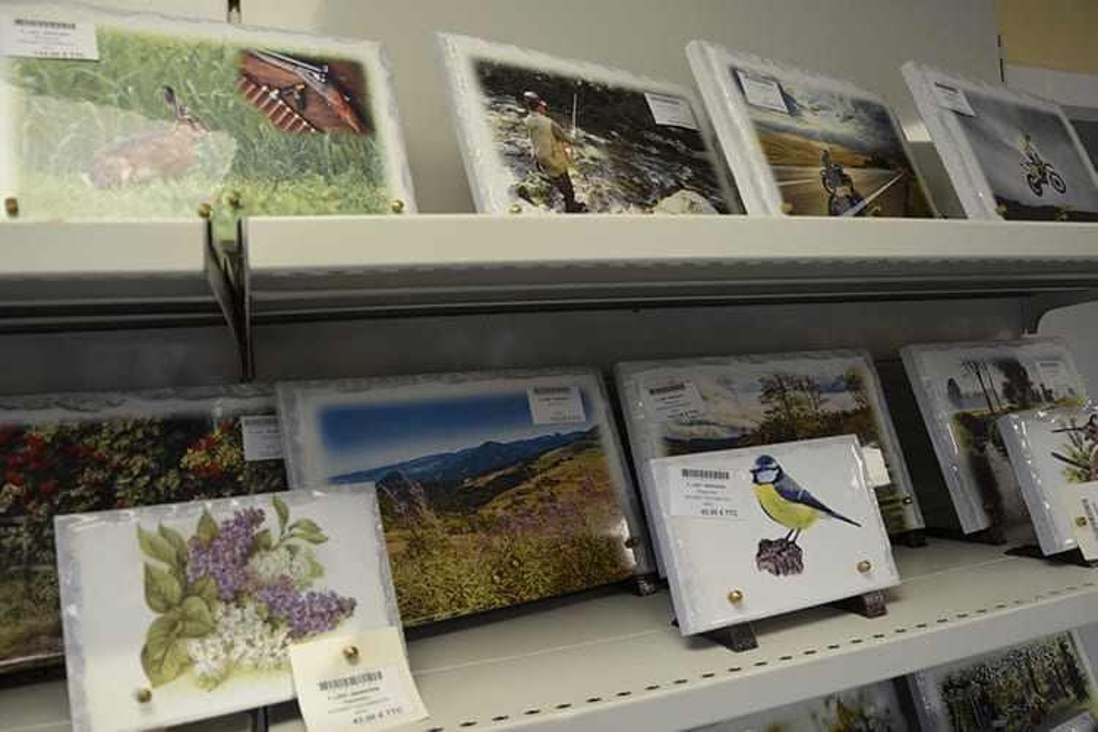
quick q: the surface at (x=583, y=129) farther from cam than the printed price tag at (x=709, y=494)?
yes

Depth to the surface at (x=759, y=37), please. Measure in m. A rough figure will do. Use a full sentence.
Along the camera's viewing axis, the surface at (x=759, y=37) is 1.20 m out.

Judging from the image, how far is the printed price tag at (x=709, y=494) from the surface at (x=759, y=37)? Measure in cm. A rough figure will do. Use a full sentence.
The Euclidean distance from the printed price tag at (x=709, y=494) to the surface at (x=759, y=37) measures 57 cm.

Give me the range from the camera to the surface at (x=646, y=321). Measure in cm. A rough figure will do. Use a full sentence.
Measured from the camera, the surface at (x=646, y=321) is 107 cm away.

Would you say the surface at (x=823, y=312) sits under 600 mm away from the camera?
no

